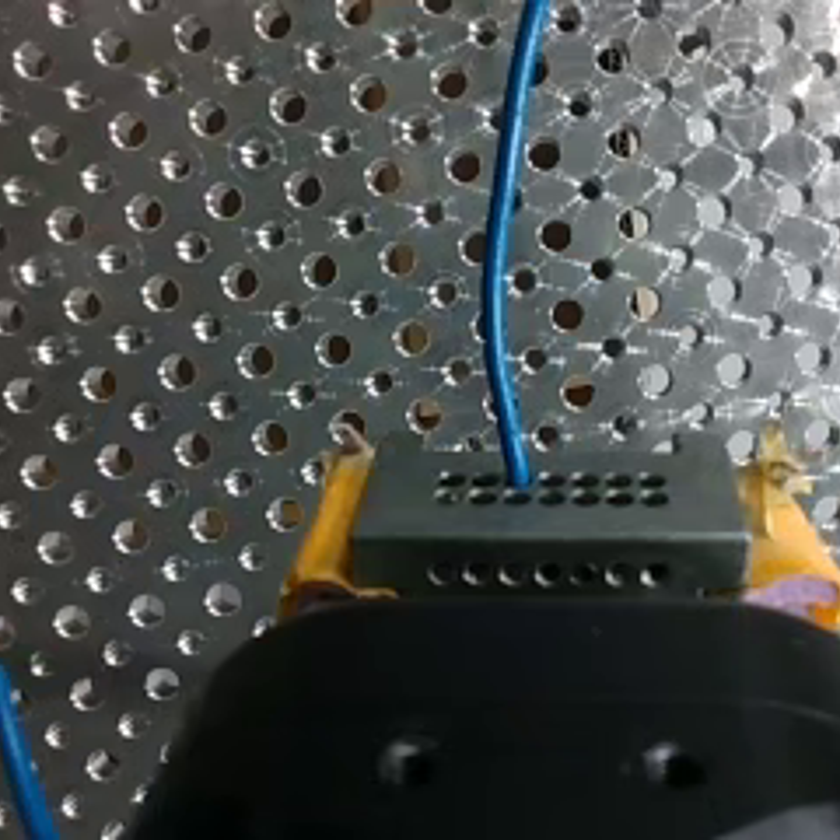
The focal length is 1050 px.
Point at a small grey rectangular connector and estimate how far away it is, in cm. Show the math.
Pixel: (624, 523)
Opposite edges: (358, 516), (740, 516)
Span in pixels = 740 − 358 = 382 px
Actual span ≈ 4.1 cm
Distance = focal length × actual span / span in pixels = 1050 × 4.1 / 382 = 11.3 cm
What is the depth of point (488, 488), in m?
0.118
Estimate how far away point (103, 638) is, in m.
0.276
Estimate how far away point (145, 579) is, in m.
0.273
